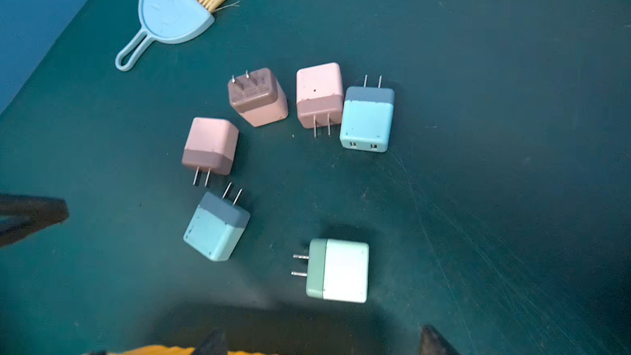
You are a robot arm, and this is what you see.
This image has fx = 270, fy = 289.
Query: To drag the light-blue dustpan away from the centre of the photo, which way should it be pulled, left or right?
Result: left
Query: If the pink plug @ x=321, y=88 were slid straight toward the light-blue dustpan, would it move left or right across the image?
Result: left
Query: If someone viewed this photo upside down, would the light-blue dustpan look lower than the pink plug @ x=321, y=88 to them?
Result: yes
